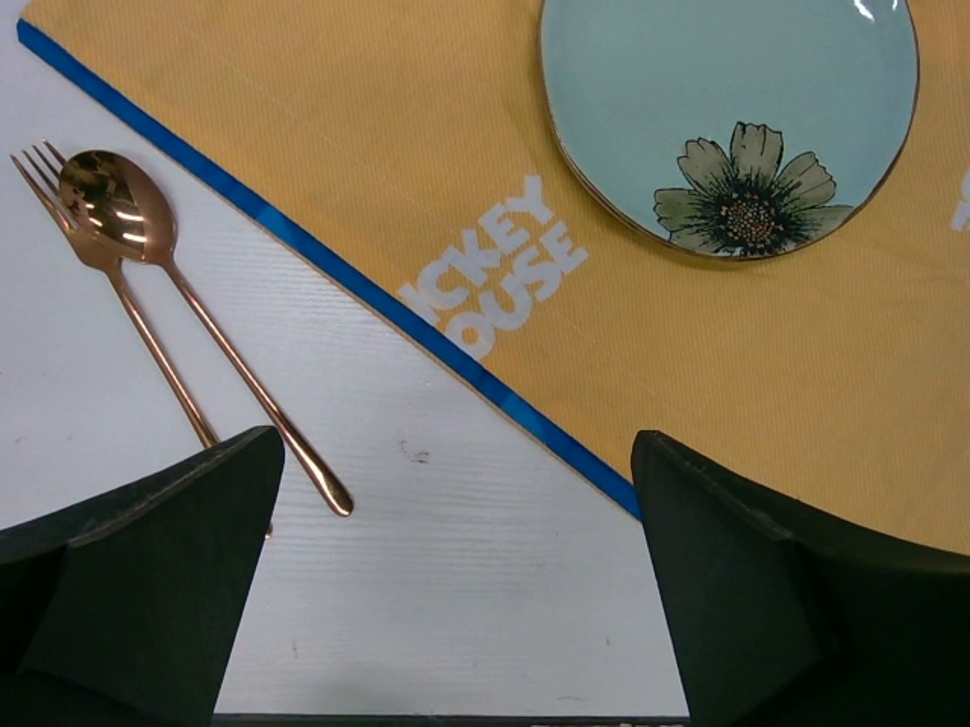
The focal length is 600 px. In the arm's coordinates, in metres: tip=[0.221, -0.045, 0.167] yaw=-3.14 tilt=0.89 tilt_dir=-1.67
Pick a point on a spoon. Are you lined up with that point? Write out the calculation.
Spoon: pixel (115, 203)
Going straight down, the gripper lands at: (430, 407)
Error right in the image ≈ -0.146 m
Error up in the image ≈ 0.094 m
Image right, in the arm's axes = (cos(yaw), sin(yaw)) = (cos(-3.14), sin(-3.14)) = (-1.000, -0.002)
Image up, in the arm's axes = (-sin(yaw), cos(yaw)) = (0.002, -1.000)
Move = error right · image right + error up · image up = -0.146 · (-1.000, -0.002) + 0.094 · (0.002, -1.000) = (0.146, -0.094) m
Target = tip + move = (0.221, -0.045) + (0.146, -0.094) = (0.367, -0.139) m
Distance to move = √(0.146² + (-0.094)²) = 0.174 m
Lined up (within 0.02 m)? 0.174 ≥ 0.02, so no
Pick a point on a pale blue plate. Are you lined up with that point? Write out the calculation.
Pale blue plate: pixel (732, 124)
Going straight down, the gripper lands at: (430, 407)
Error right in the image ≈ 0.155 m
Error up in the image ≈ 0.147 m
Image right, in the arm's axes = (cos(yaw), sin(yaw)) = (cos(-3.14), sin(-3.14)) = (-1.000, -0.002)
Image up, in the arm's axes = (-sin(yaw), cos(yaw)) = (0.002, -1.000)
Move = error right · image right + error up · image up = 0.155 · (-1.000, -0.002) + 0.147 · (0.002, -1.000) = (-0.155, -0.147) m
Target = tip + move = (0.221, -0.045) + (-0.155, -0.147) = (0.066, -0.192) m
Distance to move = √((-0.155)² + (-0.147)²) = 0.214 m
Lined up (within 0.02 m)? 0.214 ≥ 0.02, so no
